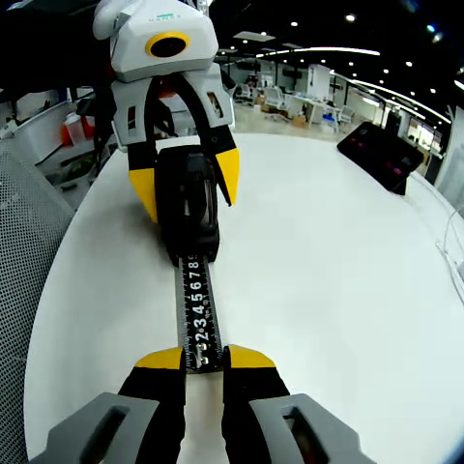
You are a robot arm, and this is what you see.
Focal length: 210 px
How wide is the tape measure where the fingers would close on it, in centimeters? 3 cm
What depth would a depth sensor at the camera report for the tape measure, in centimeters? 12 cm
